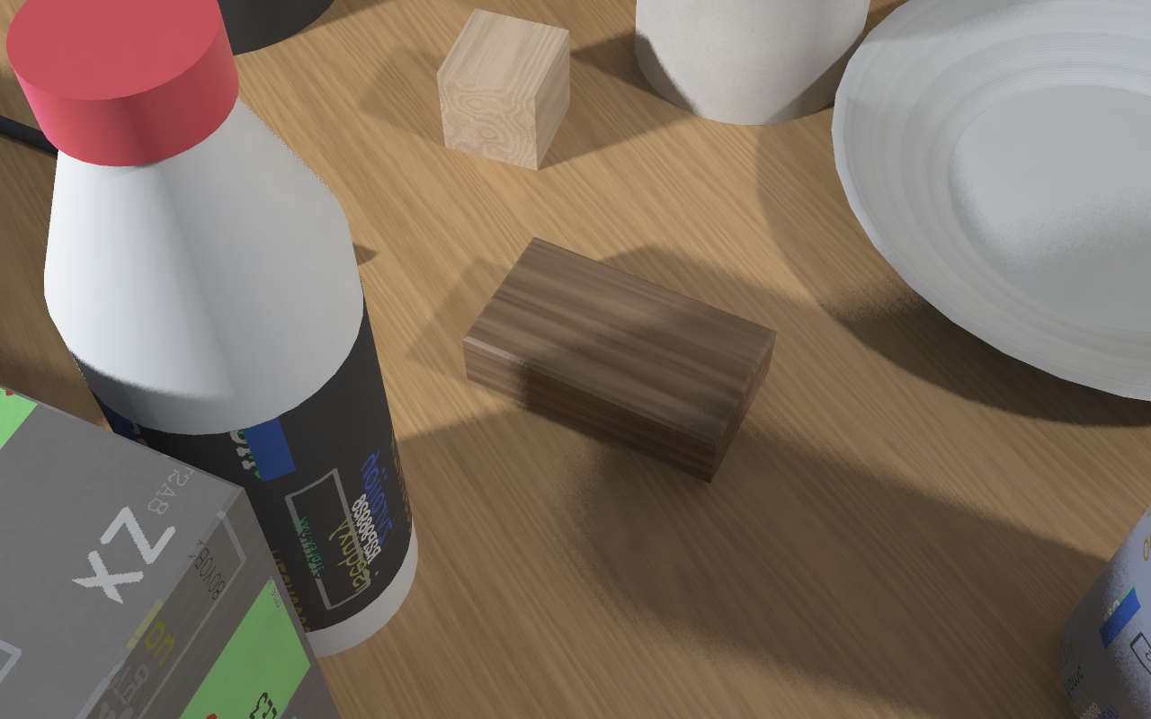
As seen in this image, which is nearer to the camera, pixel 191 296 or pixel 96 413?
pixel 191 296

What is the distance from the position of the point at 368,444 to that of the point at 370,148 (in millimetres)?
168

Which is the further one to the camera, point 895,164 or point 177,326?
point 895,164

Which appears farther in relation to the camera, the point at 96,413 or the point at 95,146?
the point at 96,413

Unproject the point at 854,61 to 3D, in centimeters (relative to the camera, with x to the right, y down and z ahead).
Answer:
(8.4, -9.0, 39.3)

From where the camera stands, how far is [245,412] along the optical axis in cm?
22.4

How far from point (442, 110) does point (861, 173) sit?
125mm

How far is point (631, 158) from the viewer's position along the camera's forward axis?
40.2 cm

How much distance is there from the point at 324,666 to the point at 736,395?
11.9cm

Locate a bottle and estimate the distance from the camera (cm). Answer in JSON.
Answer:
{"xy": [218, 295], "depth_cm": 20.7}

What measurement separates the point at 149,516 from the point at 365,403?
0.07m

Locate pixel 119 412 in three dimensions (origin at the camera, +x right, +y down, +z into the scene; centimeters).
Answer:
(-8.0, 0.9, 22.9)

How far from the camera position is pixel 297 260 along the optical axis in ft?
0.70

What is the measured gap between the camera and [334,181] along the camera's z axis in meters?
0.40

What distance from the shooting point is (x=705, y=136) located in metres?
0.41

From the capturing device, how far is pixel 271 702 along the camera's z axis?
0.766 feet

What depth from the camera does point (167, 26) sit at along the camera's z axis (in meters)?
0.19

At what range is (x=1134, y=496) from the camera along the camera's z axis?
13.12 inches
